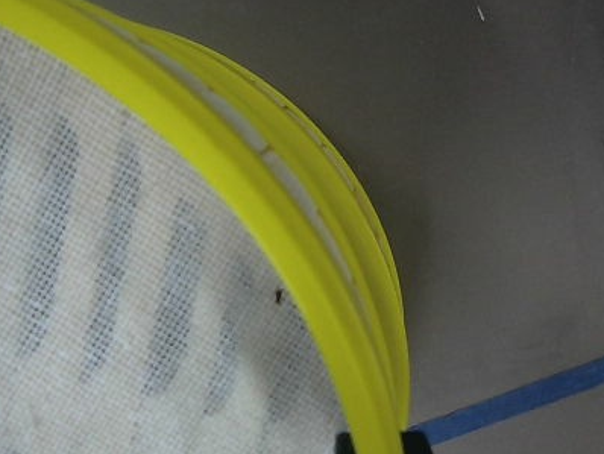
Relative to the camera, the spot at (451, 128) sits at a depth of 24 cm.
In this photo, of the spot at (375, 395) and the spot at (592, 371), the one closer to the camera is the spot at (375, 395).
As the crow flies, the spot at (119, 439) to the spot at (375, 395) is 6 cm.
